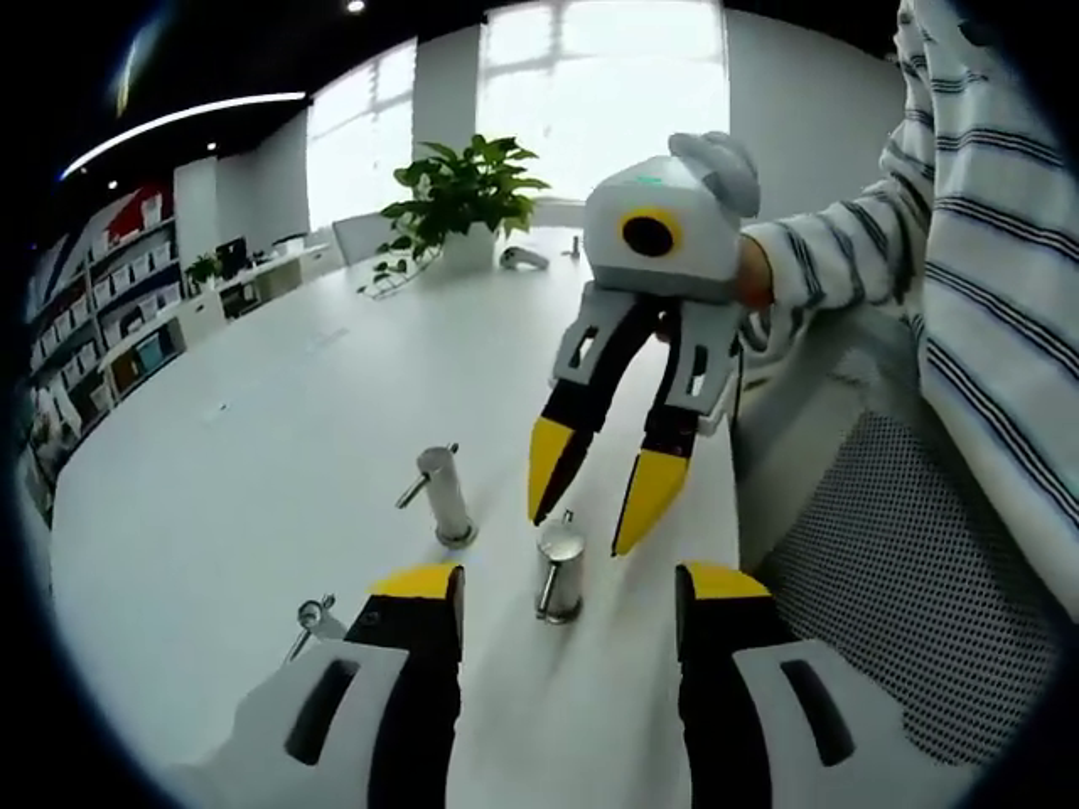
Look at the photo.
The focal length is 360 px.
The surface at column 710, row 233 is 17.6 centimeters above the table.
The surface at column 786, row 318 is 12.7 centimeters above the table.
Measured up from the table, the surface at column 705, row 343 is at 12.4 centimeters.
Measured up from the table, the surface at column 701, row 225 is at 17.9 centimeters.
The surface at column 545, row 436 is 8.0 centimeters above the table.
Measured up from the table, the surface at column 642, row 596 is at 0.0 centimeters.
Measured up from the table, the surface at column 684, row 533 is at 0.0 centimeters.
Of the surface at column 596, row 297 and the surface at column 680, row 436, the surface at column 680, row 436 is lower.
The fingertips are 7.2 centimeters off the table.
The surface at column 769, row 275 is 15.4 centimeters above the table.
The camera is 18.6 centimeters above the table.
